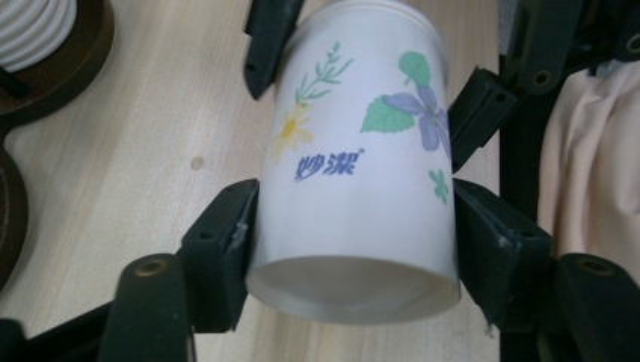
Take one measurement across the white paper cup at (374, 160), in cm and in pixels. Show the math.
Real size ≈ 4.4 cm
Endpoints: (265, 168), (448, 156)
Size in pixels = √((448 - 265)² + (168 - 156)²) = 183 px
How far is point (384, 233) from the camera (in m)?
0.062
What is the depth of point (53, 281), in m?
0.132
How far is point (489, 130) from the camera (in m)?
0.107
